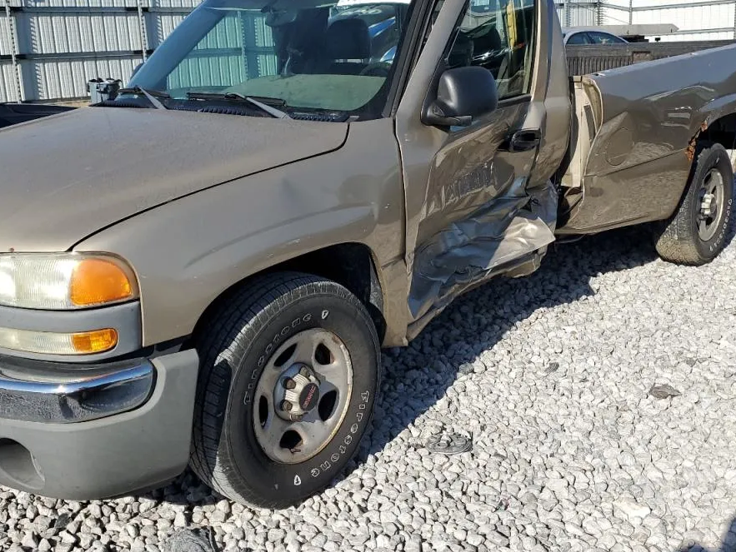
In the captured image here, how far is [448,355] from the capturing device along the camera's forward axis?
429 cm

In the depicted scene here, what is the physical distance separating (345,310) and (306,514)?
2.59ft

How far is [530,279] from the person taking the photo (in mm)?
5483

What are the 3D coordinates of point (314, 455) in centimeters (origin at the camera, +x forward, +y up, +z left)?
(298, -68, 20)

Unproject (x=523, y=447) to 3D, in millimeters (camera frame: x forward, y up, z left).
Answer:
(3432, -737, -666)

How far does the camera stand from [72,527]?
2.88 m

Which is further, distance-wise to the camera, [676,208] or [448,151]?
[676,208]

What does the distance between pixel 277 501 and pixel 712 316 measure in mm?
3149

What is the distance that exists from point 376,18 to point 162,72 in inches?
43.3

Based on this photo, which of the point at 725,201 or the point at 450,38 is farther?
the point at 725,201

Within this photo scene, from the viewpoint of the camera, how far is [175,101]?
136 inches

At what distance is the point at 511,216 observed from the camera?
4.15 m

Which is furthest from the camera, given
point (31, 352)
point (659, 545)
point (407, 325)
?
point (407, 325)

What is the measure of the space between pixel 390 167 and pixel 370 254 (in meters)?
0.35

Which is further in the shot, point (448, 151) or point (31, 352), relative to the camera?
point (448, 151)

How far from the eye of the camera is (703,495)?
10.1ft

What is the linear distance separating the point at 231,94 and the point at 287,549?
1.85m

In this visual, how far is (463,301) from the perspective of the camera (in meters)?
5.03

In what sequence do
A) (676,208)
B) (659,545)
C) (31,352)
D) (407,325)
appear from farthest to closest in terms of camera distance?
1. (676,208)
2. (407,325)
3. (659,545)
4. (31,352)

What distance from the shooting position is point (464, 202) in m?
3.64

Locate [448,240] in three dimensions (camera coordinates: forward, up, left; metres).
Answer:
(3.66, 0.17, -0.38)

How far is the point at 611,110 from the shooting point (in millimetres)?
4472

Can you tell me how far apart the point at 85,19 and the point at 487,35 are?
51.7ft
